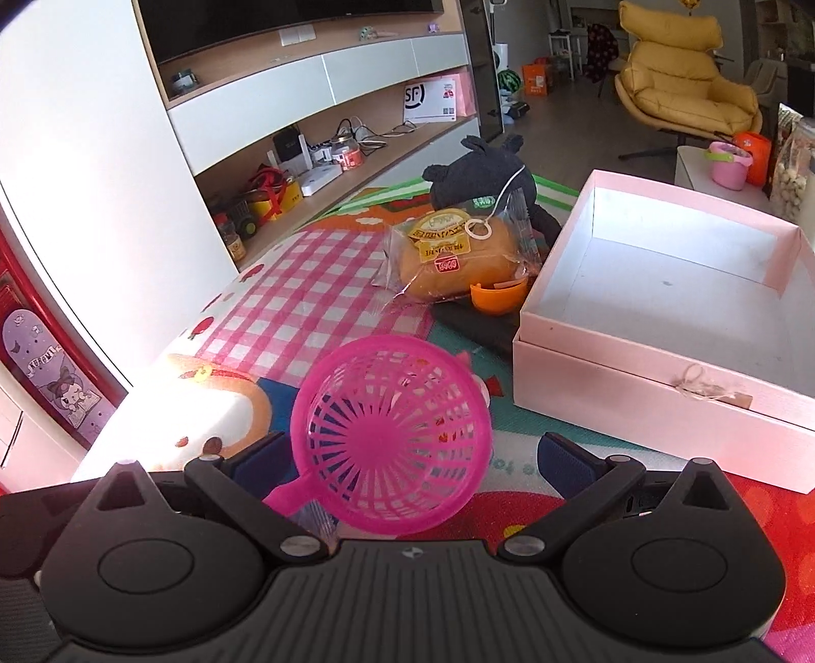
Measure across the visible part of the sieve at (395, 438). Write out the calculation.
Actual size ≈ 7.2 cm
Edge pixels: (293, 409), (488, 465)
Apparent size = √((488 − 293)² + (465 − 409)²) = 203 px
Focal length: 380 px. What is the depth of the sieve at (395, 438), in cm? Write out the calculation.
Distance from the camera = focal length × actual size / apparent size = 380 × 7.2 / 203 = 13.5 cm
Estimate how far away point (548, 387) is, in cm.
18.1
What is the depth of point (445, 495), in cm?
12.5
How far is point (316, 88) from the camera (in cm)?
100.2
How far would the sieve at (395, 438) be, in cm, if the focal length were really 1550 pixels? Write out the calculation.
Distance from the camera = focal length × actual size / apparent size = 1550 × 7.2 / 203 = 55.0 cm
